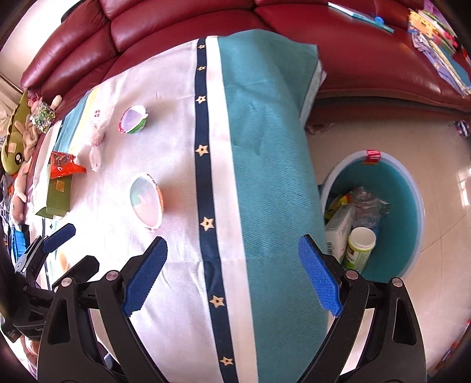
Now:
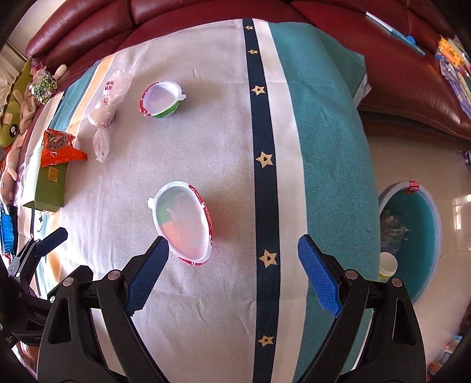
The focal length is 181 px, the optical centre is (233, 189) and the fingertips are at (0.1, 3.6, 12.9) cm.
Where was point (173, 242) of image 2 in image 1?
[142, 218]
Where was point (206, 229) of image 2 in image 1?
[159, 204]
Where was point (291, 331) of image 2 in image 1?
[237, 291]
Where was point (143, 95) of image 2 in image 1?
[121, 118]
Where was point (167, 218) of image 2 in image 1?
[138, 202]
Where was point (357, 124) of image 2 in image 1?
[285, 106]
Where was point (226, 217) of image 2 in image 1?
[176, 196]
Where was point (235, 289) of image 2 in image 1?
[185, 251]
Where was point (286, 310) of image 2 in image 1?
[229, 269]
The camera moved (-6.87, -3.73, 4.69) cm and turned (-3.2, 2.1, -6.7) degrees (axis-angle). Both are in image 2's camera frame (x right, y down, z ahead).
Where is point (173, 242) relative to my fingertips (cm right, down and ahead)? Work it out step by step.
In image 1: (142, 218)
Lens distortion: noticeable, but triangulation still works here
Without the rotation = (142, 218) rotated by (3.2, -2.1, 6.7) degrees = (132, 197)
Shift in y = 197 − 242 = -45 px
Pixels from centre = 197 − 189 = 8 px
Depth = (focal length × move down − pixels from centre × move ahead) ÷ shift = (181 × (-3.73) − 8 × 4.69) ÷ (-45) = (-675.13 − 37.52) ÷ (-45) = -712.65 ÷ (-45) = 15.8 cm
Right of the camera ≈ -5.6 cm
Down from the camera ≈ 4.9 cm
From the fingertips = (right, down, depth) − fingertips = (-5.6, 4.9, 15.8) − (0.1, 3.6, 12.9) = (-5.7, 1.3, 2.9) cm
Between the fingers? no
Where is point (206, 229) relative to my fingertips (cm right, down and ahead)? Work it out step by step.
In image 1: (159, 204)
Lens distortion: too large to triangulate
Depth ≈ 13.7 cm
Right of the camera = (x − centre x) × depth ÷ focal length = (206 − 233) × 13.7 ÷ 181 = -2.0 cm
Down from the camera = (y − centre y) × depth ÷ focal length = (229 − 189) × 13.7 ÷ 181 = 3.0 cm
From the fingertips = (right, down, depth) − fingertips = (-2.0, 3.0, 13.7) − (0.1, 3.6, 12.9) = (-2.1, -0.6, 0.8) cm
Between the fingers? maybe
